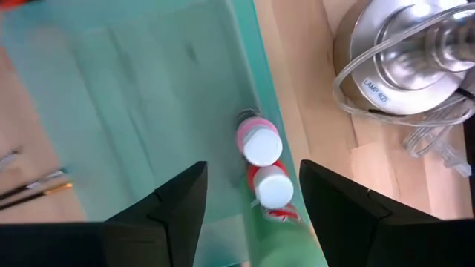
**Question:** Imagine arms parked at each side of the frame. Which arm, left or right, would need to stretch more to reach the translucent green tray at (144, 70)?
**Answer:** right

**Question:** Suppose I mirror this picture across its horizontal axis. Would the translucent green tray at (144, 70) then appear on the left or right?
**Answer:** left

